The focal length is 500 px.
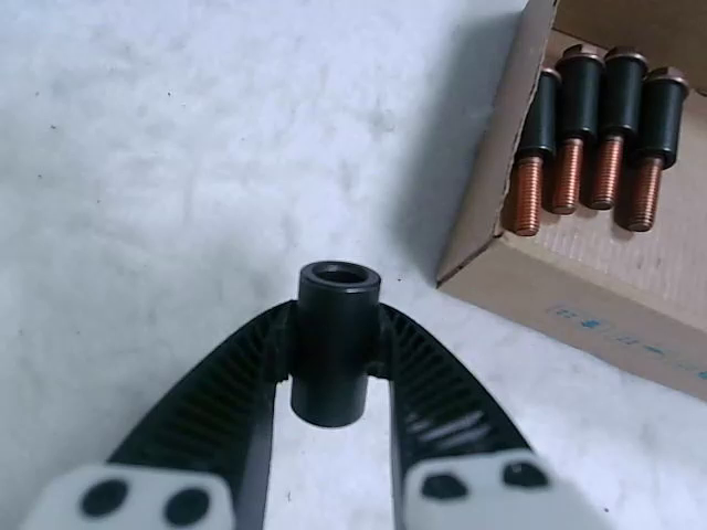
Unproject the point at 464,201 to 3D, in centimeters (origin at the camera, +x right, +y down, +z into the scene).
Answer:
(4.1, -2.6, 20.3)

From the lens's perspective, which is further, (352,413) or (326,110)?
(326,110)

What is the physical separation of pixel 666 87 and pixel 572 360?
11.9 cm

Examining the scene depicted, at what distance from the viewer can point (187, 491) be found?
0.078 metres

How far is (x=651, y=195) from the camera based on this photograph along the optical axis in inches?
8.01

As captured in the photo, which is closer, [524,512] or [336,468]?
[524,512]

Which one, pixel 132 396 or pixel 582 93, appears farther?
pixel 582 93

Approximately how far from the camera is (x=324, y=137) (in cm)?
20.9

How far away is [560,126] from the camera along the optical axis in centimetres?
20.7

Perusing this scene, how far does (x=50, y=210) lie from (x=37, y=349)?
0.051m

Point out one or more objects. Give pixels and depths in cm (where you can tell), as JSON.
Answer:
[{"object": "cardboard box", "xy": [576, 298]}, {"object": "black sleeve", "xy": [335, 364], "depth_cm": 12.0}]

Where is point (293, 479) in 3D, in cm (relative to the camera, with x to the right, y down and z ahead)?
(-2.2, 6.7, 15.7)

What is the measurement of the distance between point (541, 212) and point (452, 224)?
0.127ft

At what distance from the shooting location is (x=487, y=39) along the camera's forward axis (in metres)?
0.244

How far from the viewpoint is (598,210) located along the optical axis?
211 millimetres

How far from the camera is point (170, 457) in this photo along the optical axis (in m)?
0.085

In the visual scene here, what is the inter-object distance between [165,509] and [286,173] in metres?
0.145

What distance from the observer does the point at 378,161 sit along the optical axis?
208 mm
